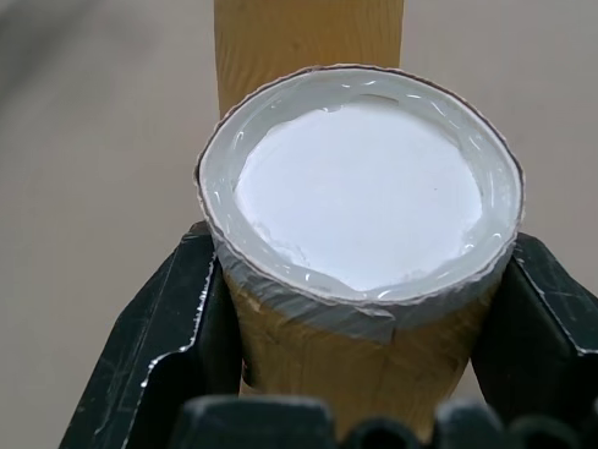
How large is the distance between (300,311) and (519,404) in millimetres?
35

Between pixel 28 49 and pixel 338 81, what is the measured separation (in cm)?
21.1

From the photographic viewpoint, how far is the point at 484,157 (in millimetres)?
78

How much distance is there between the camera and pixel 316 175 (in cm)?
7.6

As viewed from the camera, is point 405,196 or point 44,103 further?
point 44,103

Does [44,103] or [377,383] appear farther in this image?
[44,103]

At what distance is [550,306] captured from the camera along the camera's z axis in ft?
0.212

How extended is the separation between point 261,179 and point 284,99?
0.018 metres

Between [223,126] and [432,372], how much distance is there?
52 millimetres

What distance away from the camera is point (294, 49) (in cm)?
10.9

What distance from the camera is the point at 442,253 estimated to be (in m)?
0.067

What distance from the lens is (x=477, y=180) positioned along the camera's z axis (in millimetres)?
75

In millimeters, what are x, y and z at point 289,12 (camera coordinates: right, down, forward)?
(-2, -45, 100)

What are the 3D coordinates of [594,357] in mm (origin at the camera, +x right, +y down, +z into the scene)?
(37, 17, 60)

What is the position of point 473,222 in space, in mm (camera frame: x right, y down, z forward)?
(26, 0, 71)

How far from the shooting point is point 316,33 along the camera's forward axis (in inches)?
4.09

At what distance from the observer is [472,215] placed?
0.071 m

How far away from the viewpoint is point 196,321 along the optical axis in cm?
6.5

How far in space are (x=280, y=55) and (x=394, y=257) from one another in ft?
0.211

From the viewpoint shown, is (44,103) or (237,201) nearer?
(237,201)
